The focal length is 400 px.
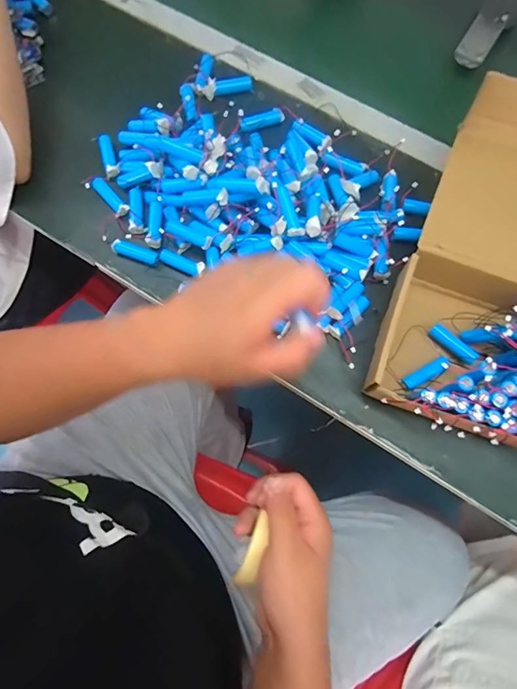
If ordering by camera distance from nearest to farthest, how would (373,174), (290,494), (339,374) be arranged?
(290,494) < (339,374) < (373,174)

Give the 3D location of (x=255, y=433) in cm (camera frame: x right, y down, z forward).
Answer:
(-0.8, 22.8, 102.4)

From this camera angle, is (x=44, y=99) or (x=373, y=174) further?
(x=44, y=99)

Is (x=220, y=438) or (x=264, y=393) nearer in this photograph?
(x=220, y=438)

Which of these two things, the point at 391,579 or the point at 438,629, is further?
the point at 438,629

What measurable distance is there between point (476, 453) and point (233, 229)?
33.1 cm

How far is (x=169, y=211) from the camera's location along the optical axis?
439 millimetres

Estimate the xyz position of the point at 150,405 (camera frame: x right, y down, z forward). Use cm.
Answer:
(-14.2, 8.0, 52.3)

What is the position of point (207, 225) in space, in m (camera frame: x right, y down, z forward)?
(-0.055, -0.130, 0.435)

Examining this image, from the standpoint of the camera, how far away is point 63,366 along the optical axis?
307 mm

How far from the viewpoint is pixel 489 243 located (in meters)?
0.387

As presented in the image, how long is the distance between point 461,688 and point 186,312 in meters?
0.569

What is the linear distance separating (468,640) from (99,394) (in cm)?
56.4

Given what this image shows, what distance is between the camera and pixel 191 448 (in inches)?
21.54

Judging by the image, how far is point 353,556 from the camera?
1.579ft

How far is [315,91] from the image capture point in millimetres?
495

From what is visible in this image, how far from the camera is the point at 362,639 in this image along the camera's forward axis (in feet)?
1.454

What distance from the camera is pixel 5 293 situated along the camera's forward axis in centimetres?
62.4

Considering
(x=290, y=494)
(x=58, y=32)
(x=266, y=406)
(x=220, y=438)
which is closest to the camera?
(x=290, y=494)

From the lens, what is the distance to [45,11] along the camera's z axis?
1.690ft

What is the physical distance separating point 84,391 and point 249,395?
747mm

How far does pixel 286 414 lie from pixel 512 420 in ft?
2.316

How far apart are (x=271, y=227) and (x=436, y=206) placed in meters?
0.162
